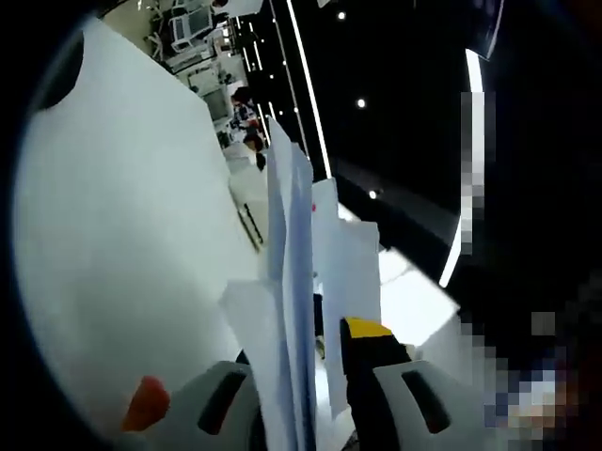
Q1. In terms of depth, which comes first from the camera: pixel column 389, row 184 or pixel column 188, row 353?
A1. pixel column 188, row 353

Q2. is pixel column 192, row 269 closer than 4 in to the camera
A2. nope

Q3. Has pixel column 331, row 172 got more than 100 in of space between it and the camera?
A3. yep

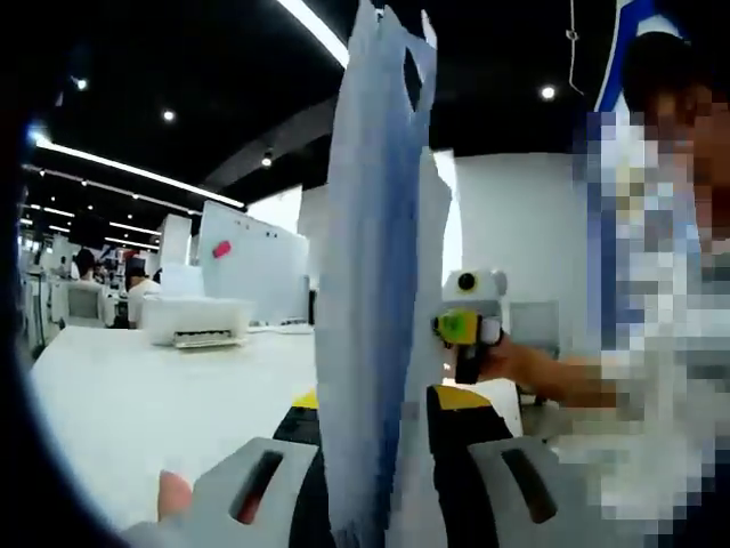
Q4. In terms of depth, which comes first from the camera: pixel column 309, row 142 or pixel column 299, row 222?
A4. pixel column 309, row 142

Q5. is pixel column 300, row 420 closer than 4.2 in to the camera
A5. yep

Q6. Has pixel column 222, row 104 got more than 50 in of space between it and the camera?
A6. yep

